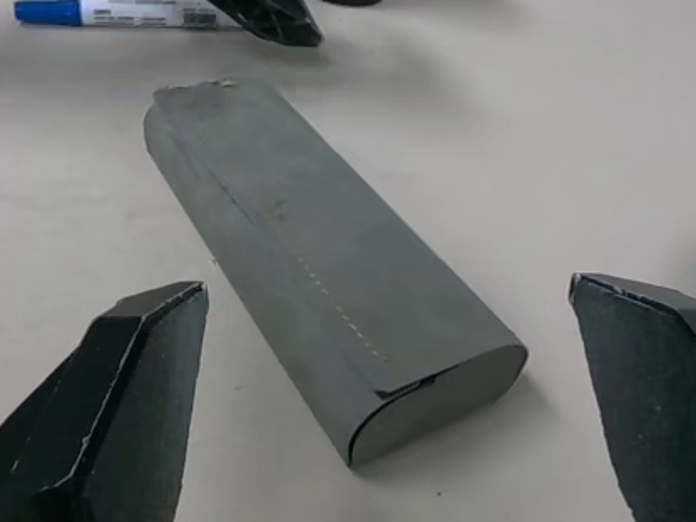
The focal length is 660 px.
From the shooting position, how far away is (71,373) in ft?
0.224

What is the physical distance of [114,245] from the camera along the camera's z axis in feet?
0.679

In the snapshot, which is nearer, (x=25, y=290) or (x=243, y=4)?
(x=25, y=290)

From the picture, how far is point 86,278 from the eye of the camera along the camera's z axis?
0.639 feet

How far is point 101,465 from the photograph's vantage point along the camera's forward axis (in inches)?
2.44

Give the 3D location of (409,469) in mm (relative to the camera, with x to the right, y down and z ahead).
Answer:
(15, 53, 170)

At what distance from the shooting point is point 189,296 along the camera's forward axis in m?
0.095

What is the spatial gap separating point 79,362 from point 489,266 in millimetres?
181

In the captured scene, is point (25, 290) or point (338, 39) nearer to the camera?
point (25, 290)

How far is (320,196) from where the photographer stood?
20.3 cm

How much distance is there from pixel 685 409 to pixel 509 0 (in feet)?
1.387

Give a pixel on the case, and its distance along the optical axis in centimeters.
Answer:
(323,258), 18.2 centimeters

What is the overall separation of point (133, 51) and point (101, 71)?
0.024 metres

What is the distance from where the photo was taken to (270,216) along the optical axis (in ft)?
0.631

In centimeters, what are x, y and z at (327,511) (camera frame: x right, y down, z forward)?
(-0.5, 5.9, 15.8)

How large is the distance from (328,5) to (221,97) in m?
0.177

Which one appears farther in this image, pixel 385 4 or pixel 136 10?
pixel 385 4

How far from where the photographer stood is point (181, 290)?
0.094 metres
